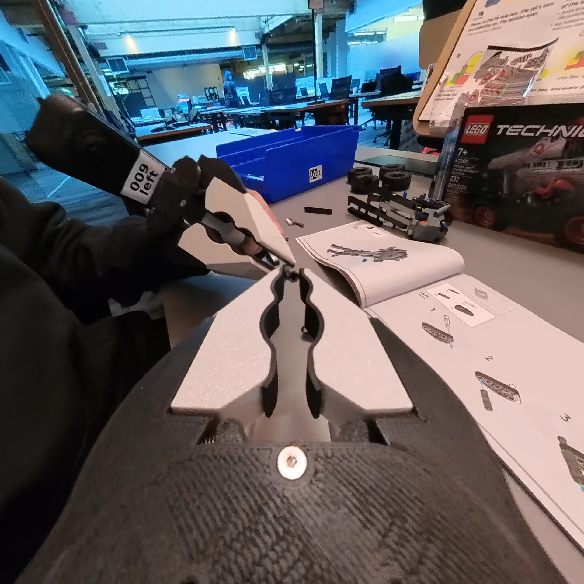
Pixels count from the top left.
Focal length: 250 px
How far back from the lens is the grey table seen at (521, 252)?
29.3 cm
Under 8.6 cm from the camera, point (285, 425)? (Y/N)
N
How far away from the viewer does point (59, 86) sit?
456.5 cm
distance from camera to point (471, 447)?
5.6 cm
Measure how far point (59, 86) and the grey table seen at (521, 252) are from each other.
733.0 cm
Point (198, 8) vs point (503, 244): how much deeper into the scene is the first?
423.2 cm
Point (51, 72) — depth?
456.2 cm
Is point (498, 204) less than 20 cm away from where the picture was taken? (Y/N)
N
